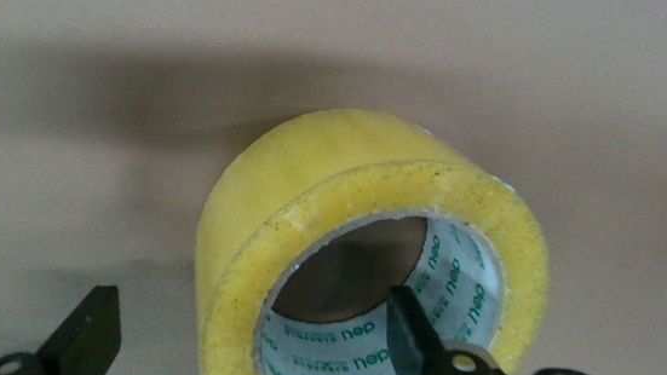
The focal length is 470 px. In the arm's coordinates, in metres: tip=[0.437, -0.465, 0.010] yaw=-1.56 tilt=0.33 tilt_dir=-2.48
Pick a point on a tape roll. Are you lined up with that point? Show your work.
Tape roll: pixel (371, 255)
Where the gripper would land: (253, 297)
Offset right in the picture ≈ 0.047 m
Offset up in the picture ≈ 0.004 m
Picture right, in the arm's axes = (cos(yaw), sin(yaw)) = (cos(-1.56), sin(-1.56)) = (0.011, -1.000)
Picture up, in the arm's axes = (-sin(yaw), cos(yaw)) = (1.000, 0.011)
Move = offset right · picture right + offset up · picture up = 0.047 · (0.011, -1.000) + 0.004 · (1.000, 0.011) = (0.005, -0.047) m
Goal = tip + move = (0.437, -0.465) + (0.005, -0.047) = (0.442, -0.512) m
Distance to move = √(0.005² + (-0.047)²) = 0.047 m
Lined up (within 0.02 m)? 0.047 ≥ 0.02, so no
